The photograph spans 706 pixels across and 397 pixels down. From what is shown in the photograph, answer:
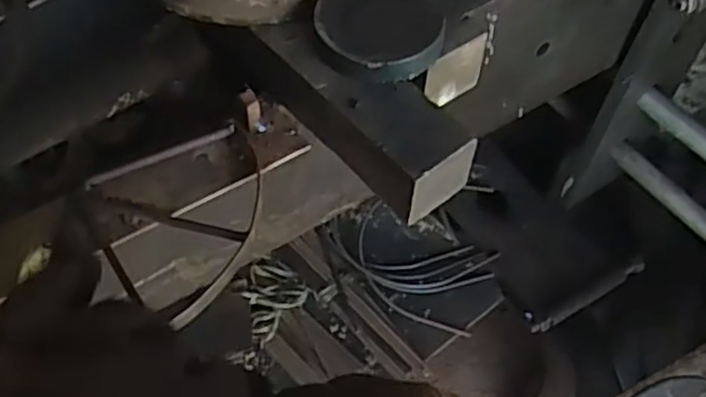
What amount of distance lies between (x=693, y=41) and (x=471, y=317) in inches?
17.91

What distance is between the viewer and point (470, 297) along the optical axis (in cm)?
104.3

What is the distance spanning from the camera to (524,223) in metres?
1.094

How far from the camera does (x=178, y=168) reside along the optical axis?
458mm

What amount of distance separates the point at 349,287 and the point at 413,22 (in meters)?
0.622

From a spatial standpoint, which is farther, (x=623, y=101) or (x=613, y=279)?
(x=613, y=279)

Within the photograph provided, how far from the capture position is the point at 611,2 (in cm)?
66.1

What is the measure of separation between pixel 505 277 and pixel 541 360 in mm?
378

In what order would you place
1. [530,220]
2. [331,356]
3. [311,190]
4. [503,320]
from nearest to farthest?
[311,190] → [331,356] → [530,220] → [503,320]

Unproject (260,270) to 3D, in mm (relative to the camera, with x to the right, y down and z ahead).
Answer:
(-132, 103, 1030)

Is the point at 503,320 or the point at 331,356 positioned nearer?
the point at 331,356

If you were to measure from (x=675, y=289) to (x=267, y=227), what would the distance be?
2.541 ft

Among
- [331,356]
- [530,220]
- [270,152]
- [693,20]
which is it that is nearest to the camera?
[270,152]

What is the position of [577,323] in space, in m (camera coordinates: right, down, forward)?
(0.401, 0.224, 1.324)

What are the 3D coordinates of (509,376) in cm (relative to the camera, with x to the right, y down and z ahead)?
(28.9, 33.0, 136.0)

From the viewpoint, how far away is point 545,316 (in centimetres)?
102.0

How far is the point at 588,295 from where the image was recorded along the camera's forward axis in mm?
1040

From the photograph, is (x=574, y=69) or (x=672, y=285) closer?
(x=574, y=69)

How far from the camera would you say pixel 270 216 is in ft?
1.968

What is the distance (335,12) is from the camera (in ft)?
1.491

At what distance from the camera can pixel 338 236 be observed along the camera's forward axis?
107.3cm

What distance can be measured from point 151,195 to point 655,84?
581 mm

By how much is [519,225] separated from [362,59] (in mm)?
716
